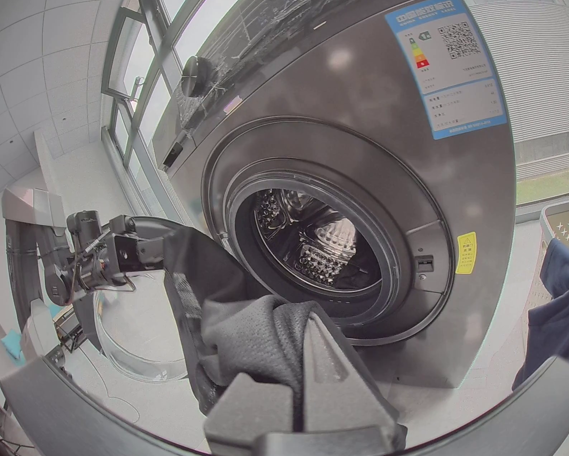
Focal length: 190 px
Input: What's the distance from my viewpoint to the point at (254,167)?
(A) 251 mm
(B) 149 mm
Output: (A) 251 mm
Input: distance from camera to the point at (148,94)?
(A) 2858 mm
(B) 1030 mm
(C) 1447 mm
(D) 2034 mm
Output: (C) 1447 mm
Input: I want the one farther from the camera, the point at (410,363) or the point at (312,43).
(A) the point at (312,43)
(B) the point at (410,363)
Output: (B) the point at (410,363)
